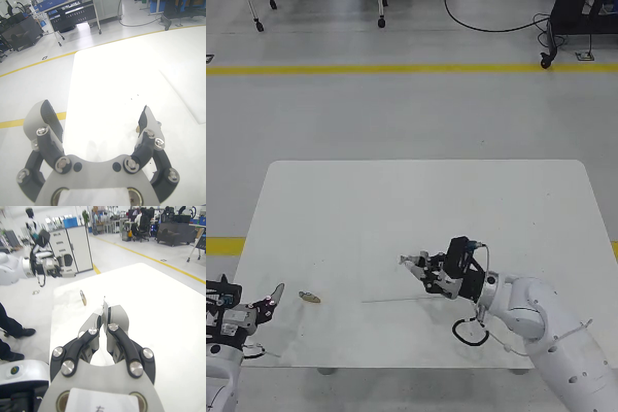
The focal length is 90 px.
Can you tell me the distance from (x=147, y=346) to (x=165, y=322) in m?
0.106

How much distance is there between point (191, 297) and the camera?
13.78 inches

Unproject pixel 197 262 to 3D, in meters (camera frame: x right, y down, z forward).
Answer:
(2.184, -1.069, 2.009)

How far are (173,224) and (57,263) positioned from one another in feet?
13.839

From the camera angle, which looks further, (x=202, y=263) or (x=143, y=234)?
(x=143, y=234)

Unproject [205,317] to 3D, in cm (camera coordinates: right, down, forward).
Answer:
(32.7, 2.8, 28.3)

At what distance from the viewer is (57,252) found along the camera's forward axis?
1865mm

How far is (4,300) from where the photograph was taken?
171.1 centimetres

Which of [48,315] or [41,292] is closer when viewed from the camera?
[48,315]

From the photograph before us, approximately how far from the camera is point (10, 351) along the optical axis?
33.71 inches

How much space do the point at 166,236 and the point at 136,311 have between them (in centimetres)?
433.4

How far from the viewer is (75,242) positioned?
1.851 metres

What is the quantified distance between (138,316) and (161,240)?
452.9 cm

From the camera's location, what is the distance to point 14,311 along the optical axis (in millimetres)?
1484

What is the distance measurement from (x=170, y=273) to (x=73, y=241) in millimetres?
2053

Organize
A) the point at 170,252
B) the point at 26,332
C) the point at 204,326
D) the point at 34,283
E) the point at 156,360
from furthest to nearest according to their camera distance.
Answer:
the point at 170,252, the point at 34,283, the point at 26,332, the point at 204,326, the point at 156,360

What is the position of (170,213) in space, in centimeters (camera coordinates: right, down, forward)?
(232.6, -330.7, 281.9)

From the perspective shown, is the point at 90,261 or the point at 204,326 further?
the point at 90,261

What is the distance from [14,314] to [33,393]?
1.432 meters

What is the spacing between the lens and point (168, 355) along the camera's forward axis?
0.231 m

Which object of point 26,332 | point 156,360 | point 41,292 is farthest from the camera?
point 41,292

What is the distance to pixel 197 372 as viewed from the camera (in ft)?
0.651

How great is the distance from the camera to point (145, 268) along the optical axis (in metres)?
0.557
